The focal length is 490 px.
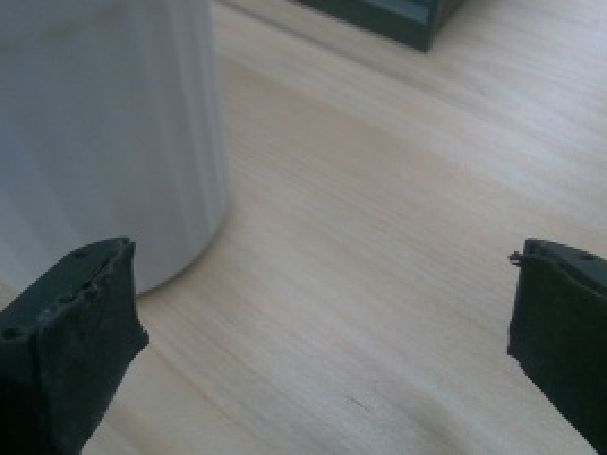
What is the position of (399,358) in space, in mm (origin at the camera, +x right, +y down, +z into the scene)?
(26, 36, 138)

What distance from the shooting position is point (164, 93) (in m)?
0.101

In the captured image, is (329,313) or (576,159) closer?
(329,313)

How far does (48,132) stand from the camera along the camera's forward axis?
0.088m

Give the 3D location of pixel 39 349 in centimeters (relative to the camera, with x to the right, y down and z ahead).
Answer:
(-3.4, 1.6, 6.0)

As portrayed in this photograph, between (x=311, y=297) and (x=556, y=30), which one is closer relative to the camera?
(x=311, y=297)

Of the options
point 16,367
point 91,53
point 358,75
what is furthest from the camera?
point 358,75

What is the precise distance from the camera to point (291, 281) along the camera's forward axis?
0.498 ft

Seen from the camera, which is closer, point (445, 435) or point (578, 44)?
point (445, 435)

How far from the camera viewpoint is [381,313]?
146 mm

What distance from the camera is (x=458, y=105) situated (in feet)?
0.673

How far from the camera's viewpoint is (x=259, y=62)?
0.728 ft

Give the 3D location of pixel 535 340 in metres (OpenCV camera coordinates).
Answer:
(0.042, 0.020, 0.090)

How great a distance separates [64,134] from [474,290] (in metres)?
0.120

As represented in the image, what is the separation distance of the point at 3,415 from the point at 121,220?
6.0 cm

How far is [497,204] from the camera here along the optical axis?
0.173 meters

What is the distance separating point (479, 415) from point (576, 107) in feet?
0.461

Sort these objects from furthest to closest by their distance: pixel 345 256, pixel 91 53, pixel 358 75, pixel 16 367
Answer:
1. pixel 358 75
2. pixel 345 256
3. pixel 91 53
4. pixel 16 367

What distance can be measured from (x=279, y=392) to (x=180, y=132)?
7.2cm

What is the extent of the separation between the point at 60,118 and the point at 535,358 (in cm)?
9.7

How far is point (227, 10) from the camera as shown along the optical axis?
0.249 m

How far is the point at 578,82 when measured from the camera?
0.710 ft

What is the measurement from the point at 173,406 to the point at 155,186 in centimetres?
5.8
